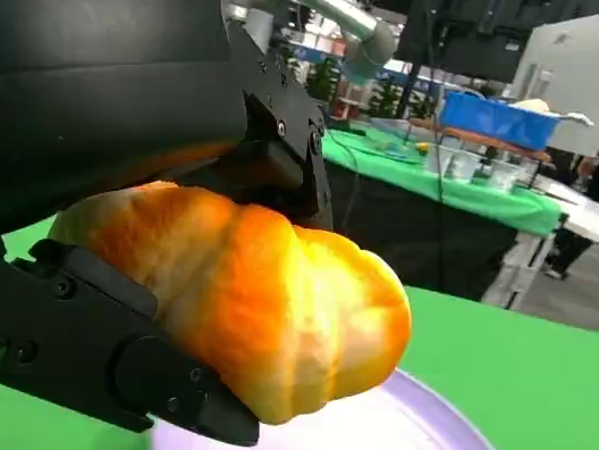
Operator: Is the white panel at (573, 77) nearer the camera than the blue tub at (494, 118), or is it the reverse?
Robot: blue tub
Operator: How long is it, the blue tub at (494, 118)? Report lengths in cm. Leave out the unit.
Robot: 24.0
